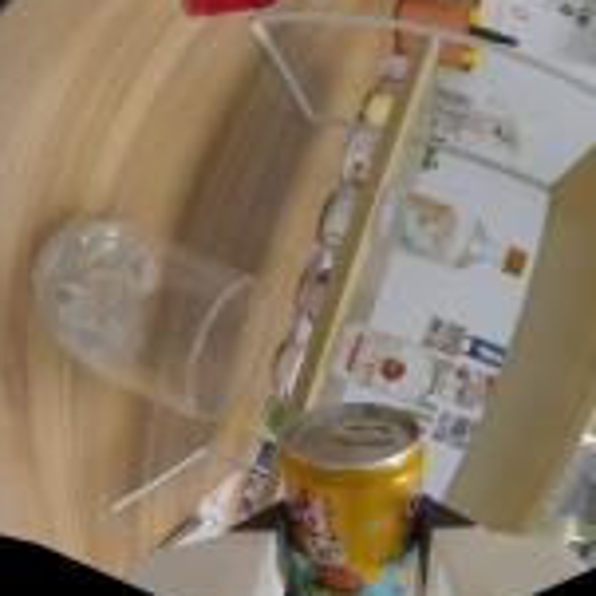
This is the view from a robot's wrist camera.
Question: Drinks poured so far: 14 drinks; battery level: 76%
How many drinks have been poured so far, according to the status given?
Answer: A total of 14 drinks have been poured so far.

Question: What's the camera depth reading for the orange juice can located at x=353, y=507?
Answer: 84 millimeters

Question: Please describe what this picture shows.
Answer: A gripper holds a brightly decorated drink can near a clear glass containing ice, with bottles on a shelf nearby.

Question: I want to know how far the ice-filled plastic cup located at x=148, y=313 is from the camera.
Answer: 116 millimeters

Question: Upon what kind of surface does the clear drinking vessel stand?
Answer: A wood-grain tabletop

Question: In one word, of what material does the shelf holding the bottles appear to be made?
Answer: Wood

